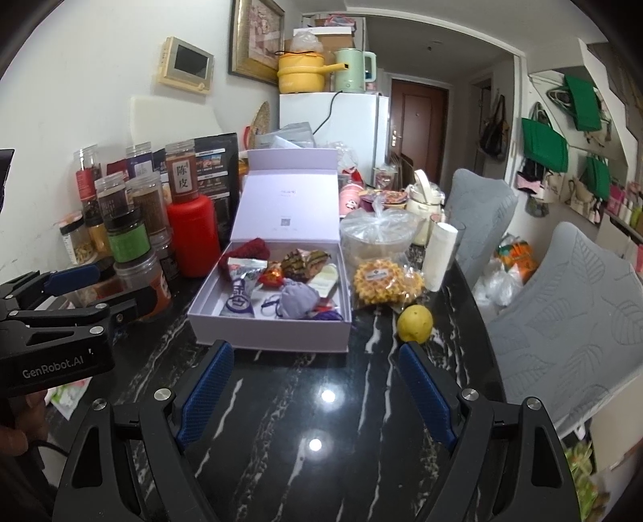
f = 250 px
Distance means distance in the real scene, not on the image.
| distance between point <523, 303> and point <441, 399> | 0.63 metres |
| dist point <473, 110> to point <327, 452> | 3.53 metres |
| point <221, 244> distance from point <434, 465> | 0.58 metres |
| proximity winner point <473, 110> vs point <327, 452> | point <327, 452> |
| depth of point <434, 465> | 0.18 metres |
